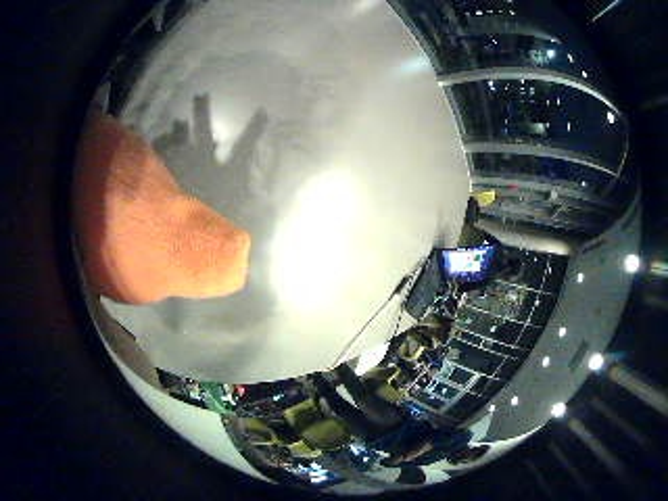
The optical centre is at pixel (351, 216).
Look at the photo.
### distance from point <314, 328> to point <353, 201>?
roughly 0.236 m

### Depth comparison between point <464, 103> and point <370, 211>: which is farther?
point <464, 103>

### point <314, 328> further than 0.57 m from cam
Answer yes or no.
no

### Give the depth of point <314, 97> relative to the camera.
roughly 0.172 m

